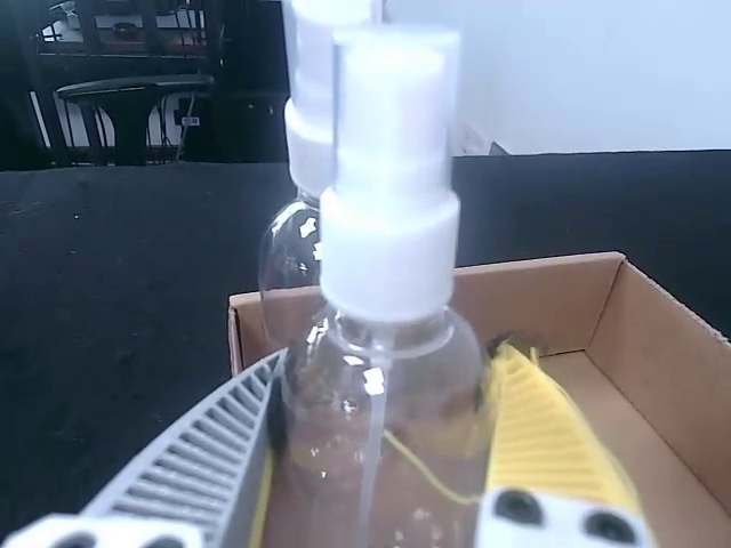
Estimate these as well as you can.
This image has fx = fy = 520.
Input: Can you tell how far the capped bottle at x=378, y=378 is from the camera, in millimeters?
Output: 88 millimeters
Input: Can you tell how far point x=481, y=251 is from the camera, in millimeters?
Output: 313 millimeters
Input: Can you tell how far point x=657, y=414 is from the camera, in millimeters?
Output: 200 millimeters
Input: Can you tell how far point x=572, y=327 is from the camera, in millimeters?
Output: 216 millimeters
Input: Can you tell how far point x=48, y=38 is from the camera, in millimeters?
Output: 1074 millimeters
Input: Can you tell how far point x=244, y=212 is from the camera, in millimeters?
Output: 335 millimeters
